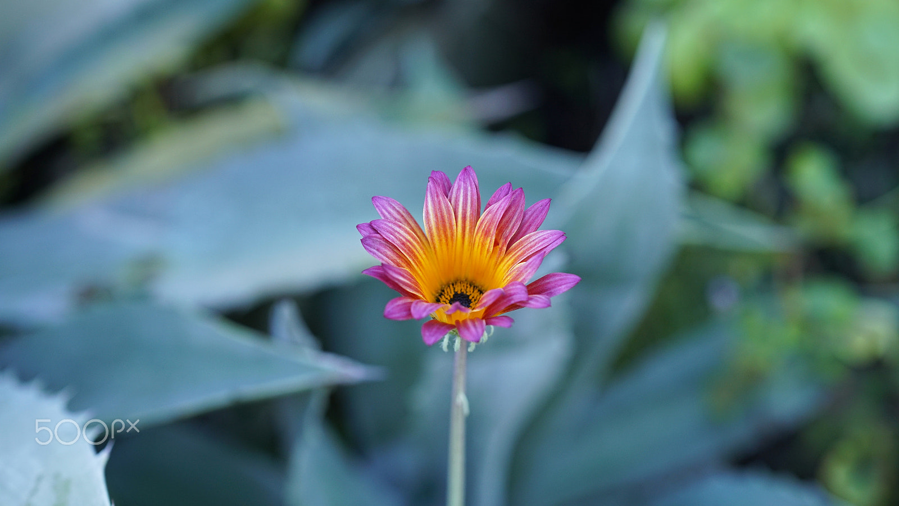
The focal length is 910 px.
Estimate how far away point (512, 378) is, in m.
0.47
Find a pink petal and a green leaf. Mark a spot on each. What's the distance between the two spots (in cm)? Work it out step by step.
Pink petal: at (466, 204), depth ≈ 27.0 cm
Green leaf: at (624, 208), depth ≈ 51.1 cm
Gap in the image plane ≈ 9.4 cm
Depth gap = 51.1 − 27.0 = 24.1 cm
Straight-line distance = √(gap in the image plane² + depth gap²) = √(9.4² + 24.1²) = 25.9 cm
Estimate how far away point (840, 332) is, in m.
0.57
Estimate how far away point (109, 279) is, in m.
0.56
